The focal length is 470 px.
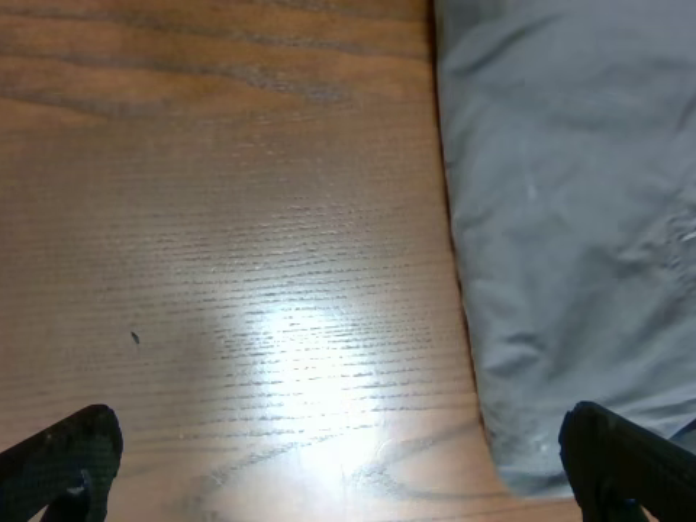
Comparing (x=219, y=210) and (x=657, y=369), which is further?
(x=657, y=369)

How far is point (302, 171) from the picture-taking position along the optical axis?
0.709ft

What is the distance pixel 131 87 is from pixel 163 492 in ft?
0.707

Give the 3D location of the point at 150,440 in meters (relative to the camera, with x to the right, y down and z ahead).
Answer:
(-0.106, 0.096, 0.250)

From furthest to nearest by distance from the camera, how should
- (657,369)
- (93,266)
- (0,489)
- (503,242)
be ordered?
(657,369) > (503,242) > (93,266) > (0,489)

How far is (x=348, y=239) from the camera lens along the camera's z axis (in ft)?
0.761

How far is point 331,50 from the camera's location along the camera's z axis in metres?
0.200

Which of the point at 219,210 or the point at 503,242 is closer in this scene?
the point at 219,210

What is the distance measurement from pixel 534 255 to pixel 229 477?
0.212 m

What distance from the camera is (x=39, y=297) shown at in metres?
0.214

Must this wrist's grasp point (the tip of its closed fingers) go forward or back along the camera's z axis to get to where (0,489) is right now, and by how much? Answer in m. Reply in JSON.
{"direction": "back", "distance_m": 0.033}

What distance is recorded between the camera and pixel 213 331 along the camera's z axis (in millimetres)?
235

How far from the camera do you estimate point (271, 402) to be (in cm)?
25.6

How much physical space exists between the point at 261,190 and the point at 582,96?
161 mm

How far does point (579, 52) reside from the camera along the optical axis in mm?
220

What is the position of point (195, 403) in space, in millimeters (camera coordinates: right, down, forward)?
(-81, 76, 248)

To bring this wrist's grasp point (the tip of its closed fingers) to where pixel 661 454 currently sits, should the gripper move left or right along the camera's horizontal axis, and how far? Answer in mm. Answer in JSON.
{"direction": "right", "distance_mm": 49}

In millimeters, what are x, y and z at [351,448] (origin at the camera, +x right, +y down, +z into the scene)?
(2, 111, 278)

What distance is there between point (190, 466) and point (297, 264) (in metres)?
0.133

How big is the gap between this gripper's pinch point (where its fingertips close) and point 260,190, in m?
0.142

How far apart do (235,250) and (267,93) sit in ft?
0.238

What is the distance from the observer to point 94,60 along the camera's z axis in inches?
7.30

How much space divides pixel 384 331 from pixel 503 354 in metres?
0.075

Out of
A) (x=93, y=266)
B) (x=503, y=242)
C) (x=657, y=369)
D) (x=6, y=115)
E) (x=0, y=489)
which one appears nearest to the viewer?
(x=0, y=489)

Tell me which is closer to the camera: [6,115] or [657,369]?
[6,115]

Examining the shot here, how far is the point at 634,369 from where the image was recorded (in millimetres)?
297

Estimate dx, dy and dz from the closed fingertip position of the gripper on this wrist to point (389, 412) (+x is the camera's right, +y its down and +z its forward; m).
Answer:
(0.026, 0.054, 0.178)
